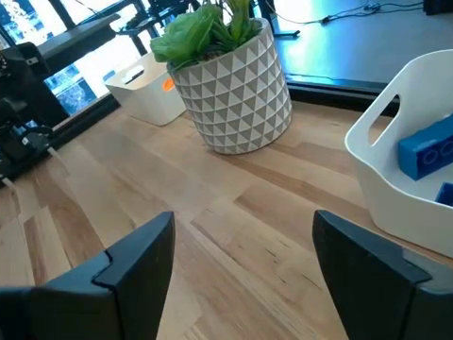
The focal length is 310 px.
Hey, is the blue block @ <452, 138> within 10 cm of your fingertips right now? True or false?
false

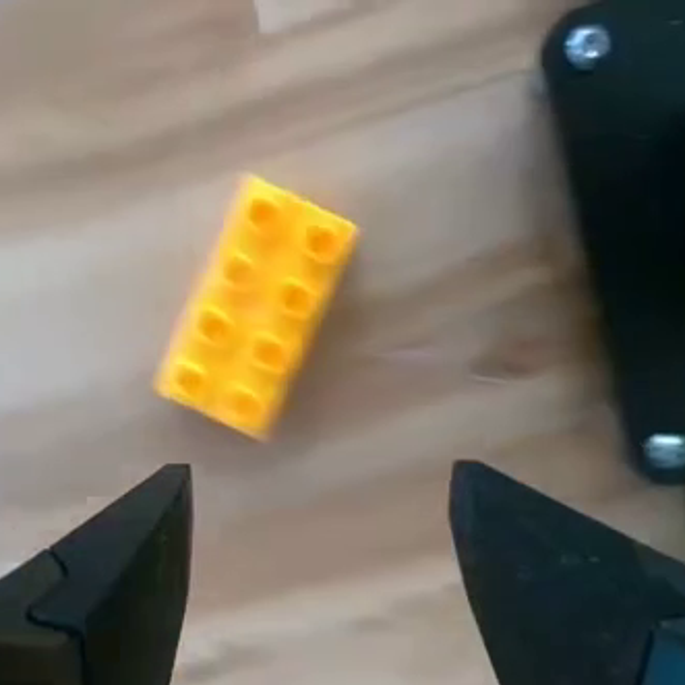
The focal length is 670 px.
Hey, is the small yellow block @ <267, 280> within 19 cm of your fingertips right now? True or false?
true

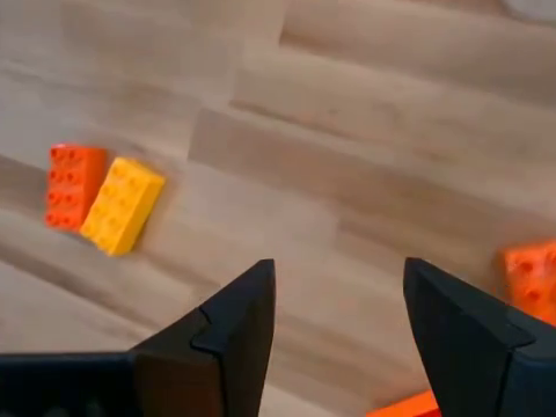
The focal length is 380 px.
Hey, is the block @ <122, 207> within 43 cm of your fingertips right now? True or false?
true

